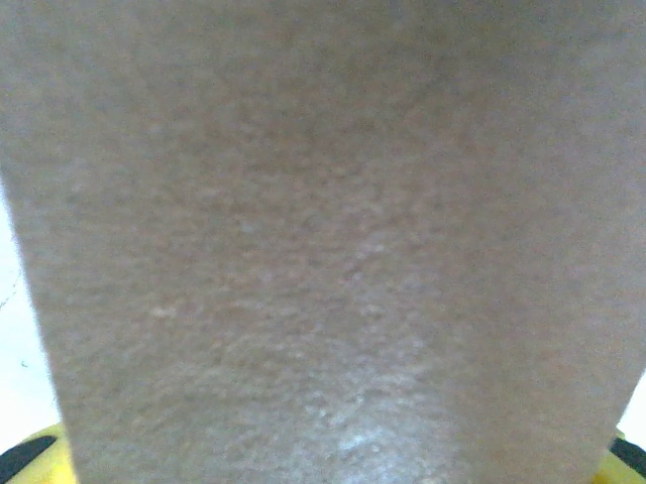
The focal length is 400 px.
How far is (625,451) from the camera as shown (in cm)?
5.9

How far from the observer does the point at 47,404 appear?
216mm

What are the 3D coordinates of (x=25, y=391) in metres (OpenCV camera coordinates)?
(-0.157, 0.080, 0.211)

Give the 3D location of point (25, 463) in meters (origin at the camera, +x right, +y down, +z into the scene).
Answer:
(-0.042, 0.031, 0.056)

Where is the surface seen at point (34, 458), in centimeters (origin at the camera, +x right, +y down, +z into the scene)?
(-4.1, 3.1, 5.7)

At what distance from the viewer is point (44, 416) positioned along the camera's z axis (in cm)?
21.9

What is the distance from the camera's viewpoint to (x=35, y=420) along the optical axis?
0.722ft

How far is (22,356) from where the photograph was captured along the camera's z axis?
0.665 ft

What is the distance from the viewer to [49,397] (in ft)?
0.70

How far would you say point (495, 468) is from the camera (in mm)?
57

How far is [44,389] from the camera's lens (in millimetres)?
213

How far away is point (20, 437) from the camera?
224mm
